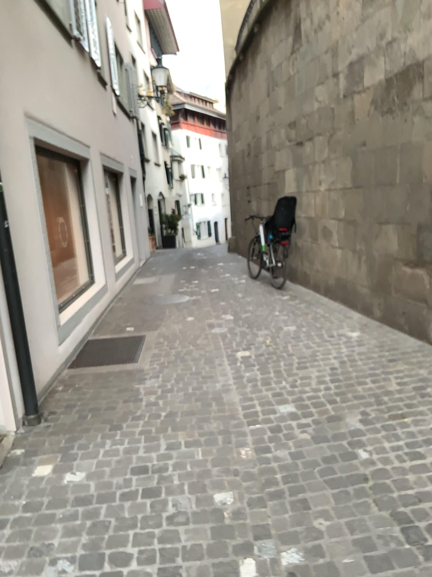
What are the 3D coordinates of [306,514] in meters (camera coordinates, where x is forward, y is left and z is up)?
(2.24, -0.41, -1.05)

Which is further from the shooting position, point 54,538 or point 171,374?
point 171,374

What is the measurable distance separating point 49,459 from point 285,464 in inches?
53.9

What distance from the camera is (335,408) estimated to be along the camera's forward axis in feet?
10.4

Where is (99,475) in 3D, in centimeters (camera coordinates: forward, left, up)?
(265, 64, -103)

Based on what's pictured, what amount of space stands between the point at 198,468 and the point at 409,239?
2908 millimetres

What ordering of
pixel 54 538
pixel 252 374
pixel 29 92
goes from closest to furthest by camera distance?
pixel 54 538 < pixel 252 374 < pixel 29 92

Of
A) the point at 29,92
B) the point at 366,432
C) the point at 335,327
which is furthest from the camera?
the point at 335,327

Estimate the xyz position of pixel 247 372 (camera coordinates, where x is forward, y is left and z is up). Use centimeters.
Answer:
(401, -25, -70)

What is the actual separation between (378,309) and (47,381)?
3.20 metres

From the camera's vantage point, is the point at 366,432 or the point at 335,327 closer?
the point at 366,432

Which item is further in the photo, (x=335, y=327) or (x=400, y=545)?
(x=335, y=327)

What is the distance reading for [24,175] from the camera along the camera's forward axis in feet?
12.4

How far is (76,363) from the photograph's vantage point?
4.58 metres

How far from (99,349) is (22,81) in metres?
2.54

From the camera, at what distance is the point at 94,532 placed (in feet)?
7.23

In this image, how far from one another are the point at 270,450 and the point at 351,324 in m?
2.41

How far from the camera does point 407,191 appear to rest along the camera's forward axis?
14.2ft

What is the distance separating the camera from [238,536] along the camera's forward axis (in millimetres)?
2137

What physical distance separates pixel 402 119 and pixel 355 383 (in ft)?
7.81

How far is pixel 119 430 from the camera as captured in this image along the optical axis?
10.3ft

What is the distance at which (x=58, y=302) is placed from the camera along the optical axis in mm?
4609

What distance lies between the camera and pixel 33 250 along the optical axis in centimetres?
385
